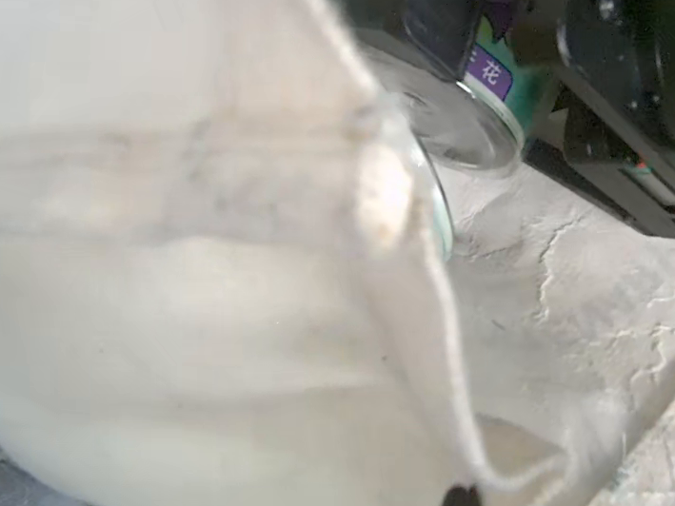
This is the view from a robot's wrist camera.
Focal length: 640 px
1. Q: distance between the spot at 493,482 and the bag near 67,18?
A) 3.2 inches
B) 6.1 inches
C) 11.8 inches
A)
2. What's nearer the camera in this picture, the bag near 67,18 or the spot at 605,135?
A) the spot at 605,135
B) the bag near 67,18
B)
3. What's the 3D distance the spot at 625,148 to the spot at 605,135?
0.2 inches
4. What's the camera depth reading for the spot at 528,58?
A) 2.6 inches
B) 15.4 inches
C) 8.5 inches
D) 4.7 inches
D)
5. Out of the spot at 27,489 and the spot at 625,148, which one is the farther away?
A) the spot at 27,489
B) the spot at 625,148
A)
